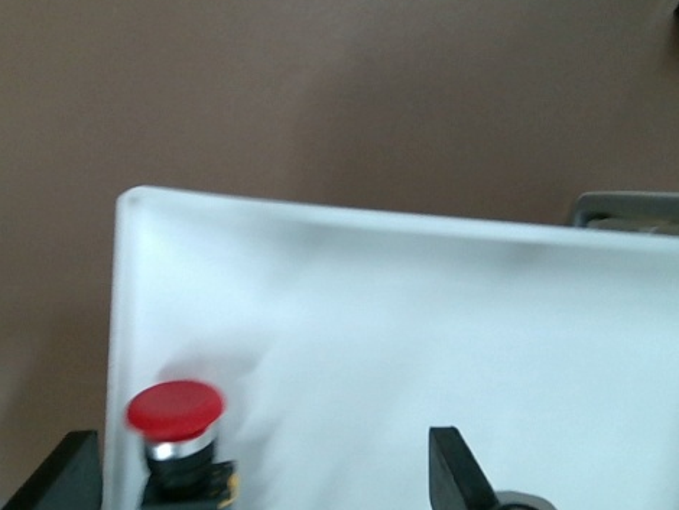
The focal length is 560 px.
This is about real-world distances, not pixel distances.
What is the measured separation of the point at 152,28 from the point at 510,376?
1.031 ft

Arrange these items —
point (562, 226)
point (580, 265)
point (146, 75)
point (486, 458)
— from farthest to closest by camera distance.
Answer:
point (562, 226) > point (146, 75) > point (486, 458) > point (580, 265)

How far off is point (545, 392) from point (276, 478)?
12.6cm

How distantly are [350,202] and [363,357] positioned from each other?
6.92 inches

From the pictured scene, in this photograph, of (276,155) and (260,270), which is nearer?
(260,270)

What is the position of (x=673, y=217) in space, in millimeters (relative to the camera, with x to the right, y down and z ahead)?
(174, -20, 301)

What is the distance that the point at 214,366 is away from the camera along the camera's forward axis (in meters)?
0.23

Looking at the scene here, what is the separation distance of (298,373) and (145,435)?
6.7 centimetres

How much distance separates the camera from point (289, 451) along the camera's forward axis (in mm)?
249

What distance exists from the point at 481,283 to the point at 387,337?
4.5 cm

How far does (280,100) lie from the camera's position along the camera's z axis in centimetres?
38.3

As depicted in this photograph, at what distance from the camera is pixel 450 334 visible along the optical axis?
0.799 ft

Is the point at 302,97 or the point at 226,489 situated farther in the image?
the point at 302,97

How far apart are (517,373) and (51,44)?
1.178 feet

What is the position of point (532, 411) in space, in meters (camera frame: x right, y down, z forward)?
(0.086, 0.070, 0.260)

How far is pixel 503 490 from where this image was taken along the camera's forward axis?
0.880 feet

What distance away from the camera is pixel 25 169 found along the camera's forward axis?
0.38 m

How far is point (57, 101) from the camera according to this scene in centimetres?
37.3

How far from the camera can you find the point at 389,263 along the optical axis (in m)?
0.23

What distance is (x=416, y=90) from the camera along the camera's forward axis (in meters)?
0.39

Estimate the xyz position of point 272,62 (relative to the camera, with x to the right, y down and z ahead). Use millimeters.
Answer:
(-47, -133, 379)

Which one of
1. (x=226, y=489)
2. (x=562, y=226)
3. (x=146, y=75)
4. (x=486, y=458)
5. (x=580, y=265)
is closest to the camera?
(x=226, y=489)

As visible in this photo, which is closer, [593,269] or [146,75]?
[593,269]
